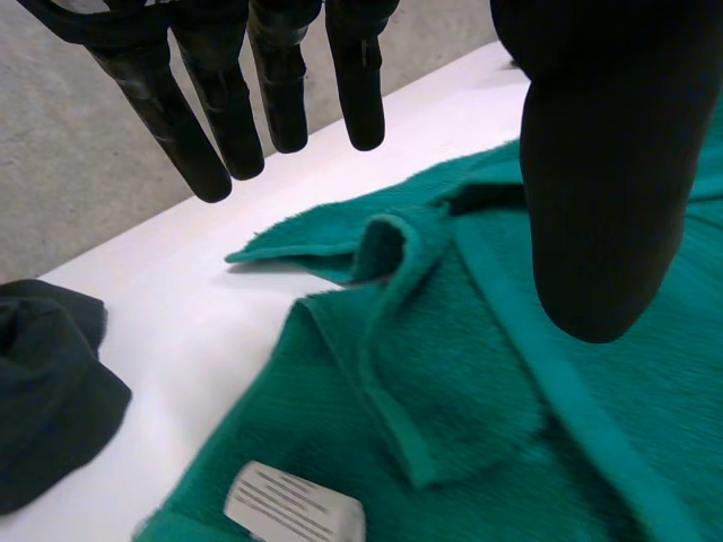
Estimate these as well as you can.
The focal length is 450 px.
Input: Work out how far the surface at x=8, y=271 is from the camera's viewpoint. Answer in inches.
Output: 19.9 in
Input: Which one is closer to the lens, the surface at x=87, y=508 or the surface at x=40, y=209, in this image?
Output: the surface at x=87, y=508
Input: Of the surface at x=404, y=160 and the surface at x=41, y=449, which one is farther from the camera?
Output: the surface at x=404, y=160
